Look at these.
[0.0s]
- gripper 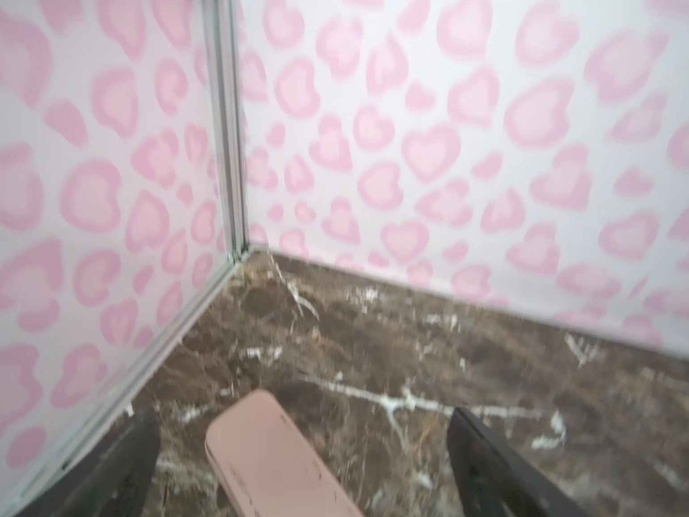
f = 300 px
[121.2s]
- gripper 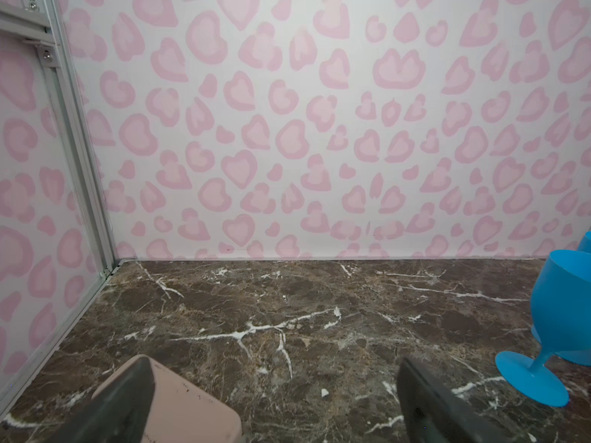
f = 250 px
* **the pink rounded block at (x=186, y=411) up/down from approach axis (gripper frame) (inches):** down 7.7
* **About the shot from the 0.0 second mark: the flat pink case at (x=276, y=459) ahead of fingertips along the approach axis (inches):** 3.5
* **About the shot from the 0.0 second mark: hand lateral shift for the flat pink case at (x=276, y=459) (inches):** left 0.7
